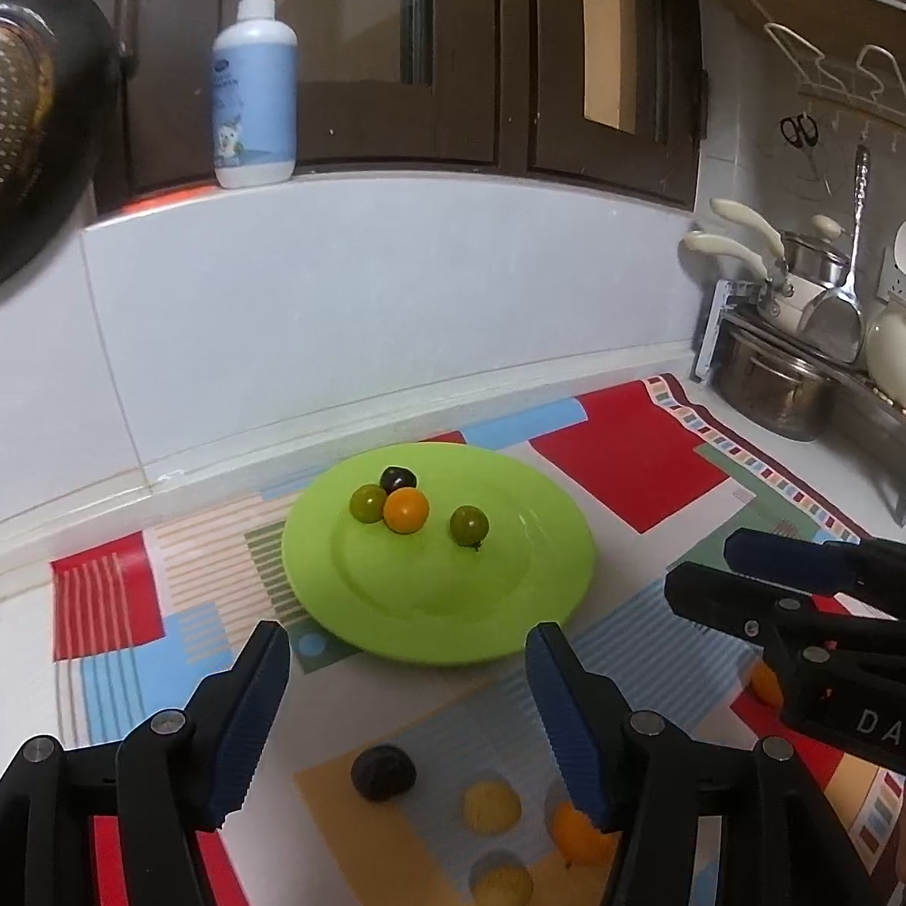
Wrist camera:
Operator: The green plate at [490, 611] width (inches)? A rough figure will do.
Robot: 9
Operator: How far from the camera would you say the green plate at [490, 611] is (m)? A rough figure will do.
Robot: 0.29
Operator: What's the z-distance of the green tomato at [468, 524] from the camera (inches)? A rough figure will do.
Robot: 13
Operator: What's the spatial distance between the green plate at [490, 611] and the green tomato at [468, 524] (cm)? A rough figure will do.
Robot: 7
